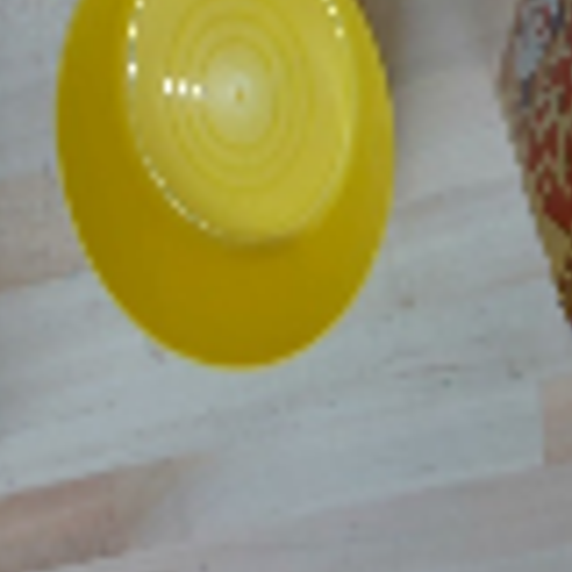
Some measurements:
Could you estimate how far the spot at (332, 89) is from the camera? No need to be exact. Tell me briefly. 33 cm.
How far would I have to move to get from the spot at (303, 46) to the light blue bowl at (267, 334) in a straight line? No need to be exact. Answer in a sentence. There isn't a light blue bowl in this view.
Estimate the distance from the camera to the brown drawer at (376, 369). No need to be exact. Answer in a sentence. I don't see a brown drawer.
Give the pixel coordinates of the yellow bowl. (225, 132)
